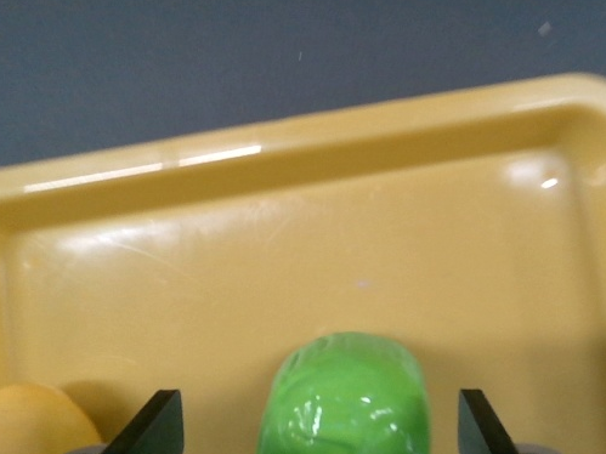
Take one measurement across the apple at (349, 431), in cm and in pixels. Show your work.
Real span ≈ 5.8 cm
Endpoints: (260, 431), (430, 431)
Span in the image = 430 − 260 = 170 px
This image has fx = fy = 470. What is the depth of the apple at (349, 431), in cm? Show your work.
Depth = focal length × real span / span in the image = 470 × 5.8 / 170 = 16.0 cm
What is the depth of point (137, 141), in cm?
23.6
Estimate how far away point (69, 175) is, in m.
0.208
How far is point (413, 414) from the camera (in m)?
0.155
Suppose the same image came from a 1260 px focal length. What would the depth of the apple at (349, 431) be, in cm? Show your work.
Depth = focal length × real span / span in the image = 1260 × 5.8 / 170 = 43.0 cm
